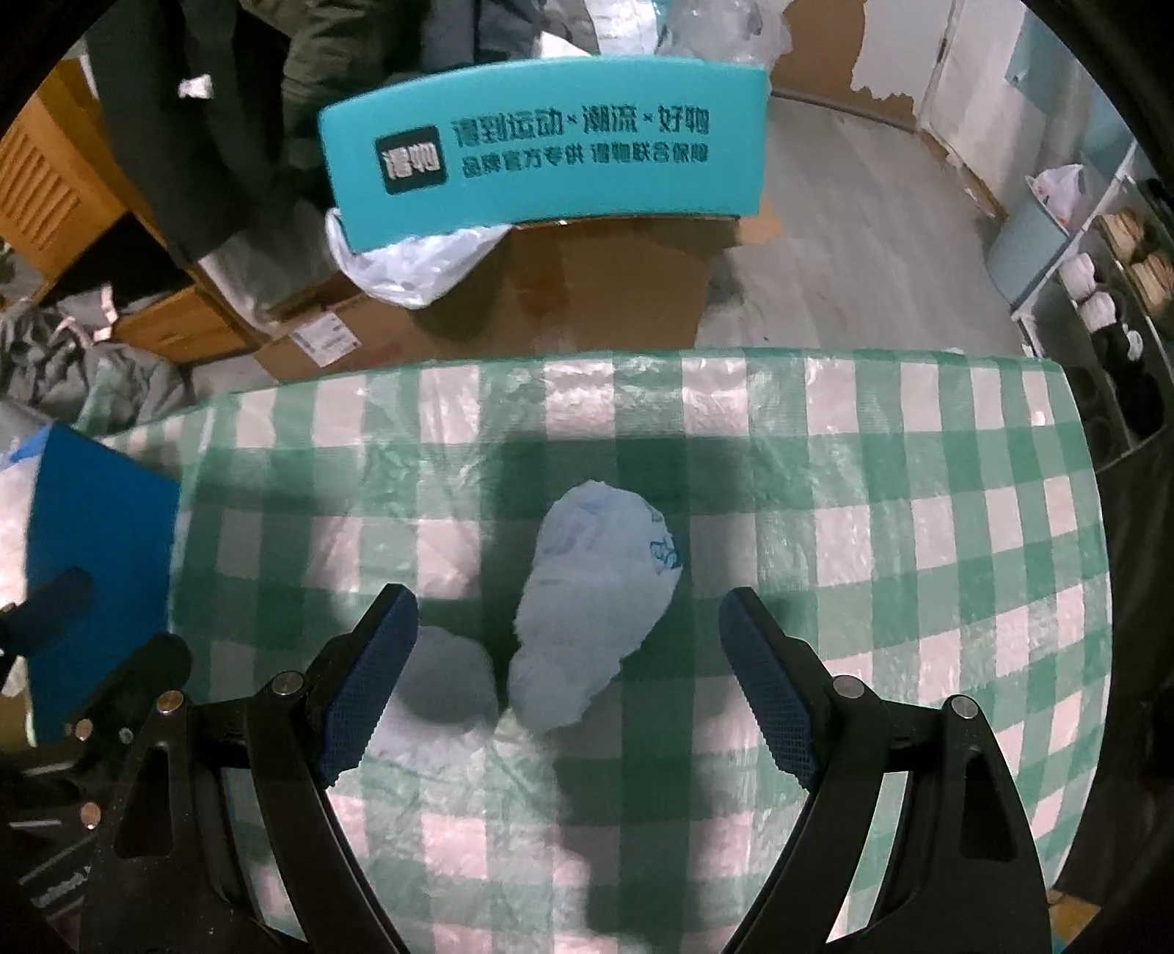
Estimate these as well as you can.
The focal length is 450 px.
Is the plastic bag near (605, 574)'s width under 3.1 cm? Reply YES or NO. NO.
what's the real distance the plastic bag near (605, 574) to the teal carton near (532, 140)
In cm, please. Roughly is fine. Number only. 30
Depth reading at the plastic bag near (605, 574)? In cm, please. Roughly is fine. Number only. 15
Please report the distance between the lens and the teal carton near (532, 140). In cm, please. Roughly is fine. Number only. 26
